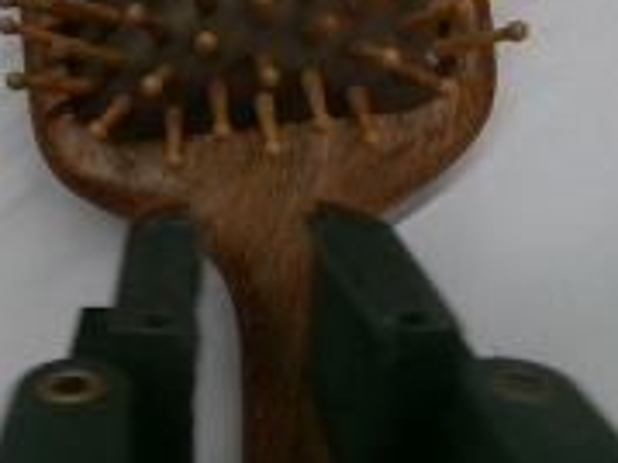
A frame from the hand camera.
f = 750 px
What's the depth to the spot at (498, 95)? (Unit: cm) Along the camera's viewing axis, the spot at (498, 95) is 15.1 centimeters out.
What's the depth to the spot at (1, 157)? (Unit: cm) Along the camera's viewing axis, the spot at (1, 157) is 14.0 centimeters out.
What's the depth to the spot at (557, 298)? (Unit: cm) Along the camera's viewing axis, the spot at (557, 298) is 14.6 centimeters out.
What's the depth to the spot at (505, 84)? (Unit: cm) Along the camera's viewing axis, the spot at (505, 84) is 15.2 centimeters out.
